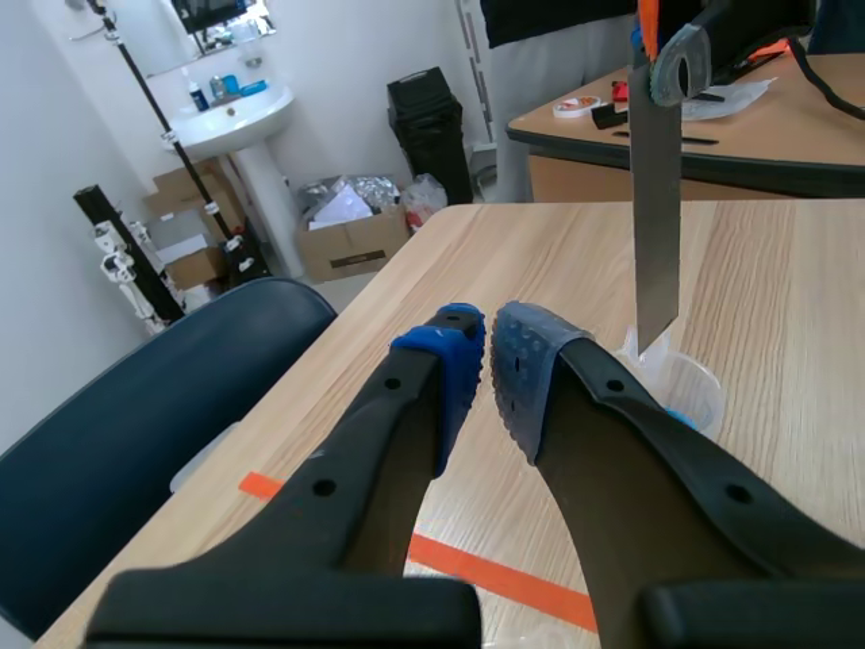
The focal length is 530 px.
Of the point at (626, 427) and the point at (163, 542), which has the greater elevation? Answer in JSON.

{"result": "point at (626, 427)"}

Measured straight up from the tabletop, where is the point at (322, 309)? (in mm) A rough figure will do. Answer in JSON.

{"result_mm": 18}

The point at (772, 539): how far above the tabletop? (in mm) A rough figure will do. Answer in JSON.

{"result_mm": 292}

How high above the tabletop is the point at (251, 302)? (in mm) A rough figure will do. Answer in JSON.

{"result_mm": 57}

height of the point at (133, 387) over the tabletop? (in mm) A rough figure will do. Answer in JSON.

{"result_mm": 56}

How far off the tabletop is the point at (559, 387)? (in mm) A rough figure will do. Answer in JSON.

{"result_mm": 280}

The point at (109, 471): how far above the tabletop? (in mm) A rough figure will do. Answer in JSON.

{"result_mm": 17}

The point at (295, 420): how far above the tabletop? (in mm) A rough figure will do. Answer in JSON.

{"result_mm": 0}

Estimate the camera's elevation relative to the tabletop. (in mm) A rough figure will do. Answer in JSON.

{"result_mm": 350}

